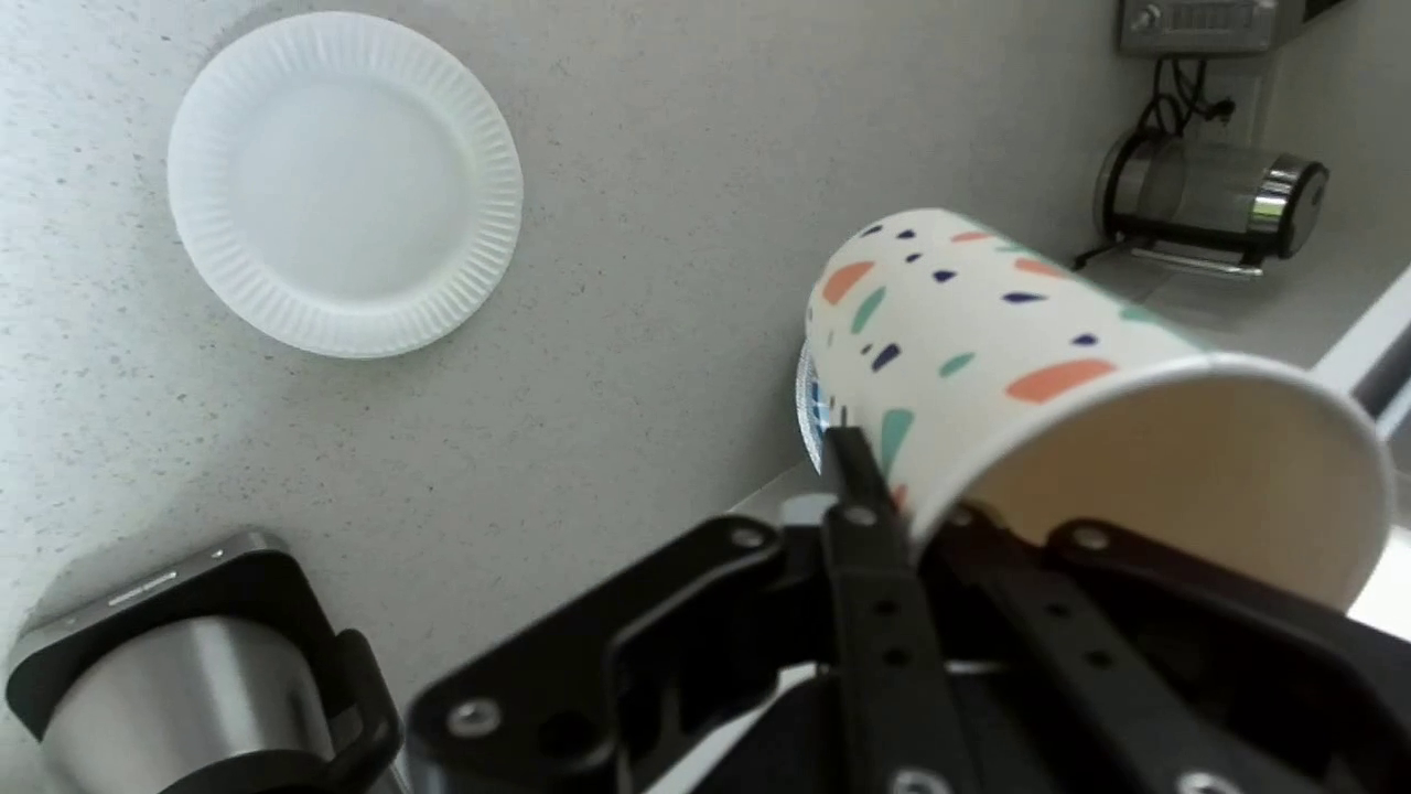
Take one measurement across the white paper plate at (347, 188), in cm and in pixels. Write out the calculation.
Actual size ~ 23.0 cm
Opposite edges: (194, 267), (495, 103)
Apparent size = sqrt((495 - 194)**2 + (267 - 103)**2) = 343 px
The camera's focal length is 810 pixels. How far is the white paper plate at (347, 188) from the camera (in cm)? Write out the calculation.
Depth = focal length * actual size / apparent size = 810 * 23.0 / 343 = 54.3 cm
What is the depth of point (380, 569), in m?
0.66
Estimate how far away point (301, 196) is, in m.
0.53
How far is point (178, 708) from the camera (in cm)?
48.2
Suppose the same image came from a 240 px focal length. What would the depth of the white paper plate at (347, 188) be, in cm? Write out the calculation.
Depth = focal length * actual size / apparent size = 240 * 23.0 / 343 = 16.1 cm
